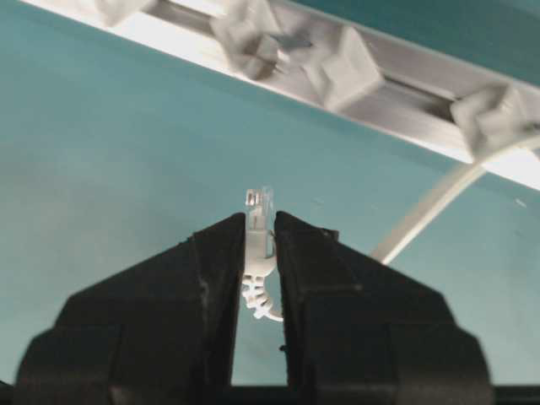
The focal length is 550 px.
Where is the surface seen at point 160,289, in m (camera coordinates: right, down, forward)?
(-0.017, 0.013, 0.087)

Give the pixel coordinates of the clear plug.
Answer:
(261,202)

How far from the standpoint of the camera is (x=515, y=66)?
19.5 cm

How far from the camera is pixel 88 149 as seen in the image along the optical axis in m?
0.244

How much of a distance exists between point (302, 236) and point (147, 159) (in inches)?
5.24

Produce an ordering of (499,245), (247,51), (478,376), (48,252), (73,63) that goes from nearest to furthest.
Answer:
(478,376)
(247,51)
(499,245)
(73,63)
(48,252)

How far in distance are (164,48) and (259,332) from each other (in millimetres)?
129

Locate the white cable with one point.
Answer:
(425,211)

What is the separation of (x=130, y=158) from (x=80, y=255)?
5.6cm

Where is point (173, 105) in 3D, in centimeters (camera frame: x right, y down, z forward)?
(-3.9, -4.4, 23.0)

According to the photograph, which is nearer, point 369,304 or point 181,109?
point 369,304

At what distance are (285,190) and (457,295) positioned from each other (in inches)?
3.22

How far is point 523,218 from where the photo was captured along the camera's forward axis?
208 mm

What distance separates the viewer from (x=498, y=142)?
0.170 meters

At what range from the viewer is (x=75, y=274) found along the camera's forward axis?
263 mm

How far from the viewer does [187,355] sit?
7.1 cm

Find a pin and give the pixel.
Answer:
[496, 119]

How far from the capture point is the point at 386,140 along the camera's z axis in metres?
0.213

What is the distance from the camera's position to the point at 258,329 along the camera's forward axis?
0.812ft

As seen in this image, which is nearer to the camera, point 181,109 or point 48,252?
point 181,109
